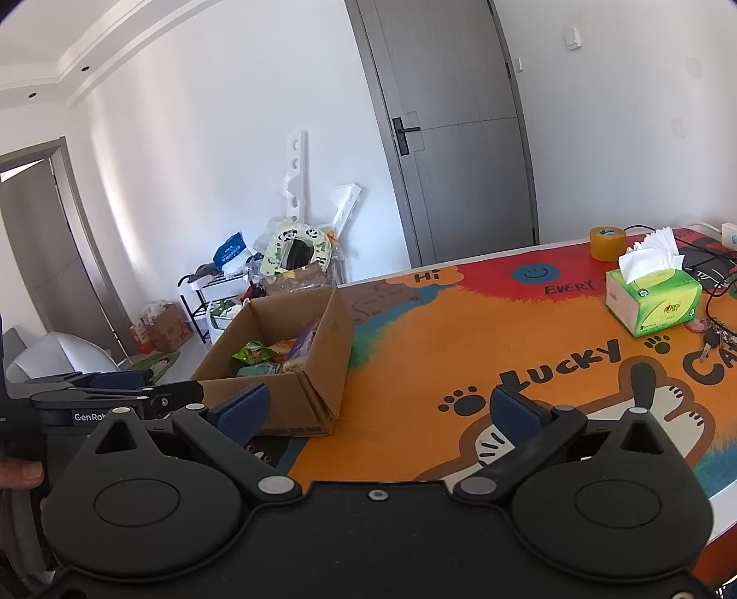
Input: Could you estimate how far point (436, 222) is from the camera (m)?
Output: 2.08 meters
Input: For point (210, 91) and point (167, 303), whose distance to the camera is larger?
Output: point (167, 303)
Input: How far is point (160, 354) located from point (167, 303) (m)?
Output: 0.42 meters
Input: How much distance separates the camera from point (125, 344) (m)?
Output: 2.40 meters
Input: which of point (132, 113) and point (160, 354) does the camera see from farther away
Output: point (160, 354)
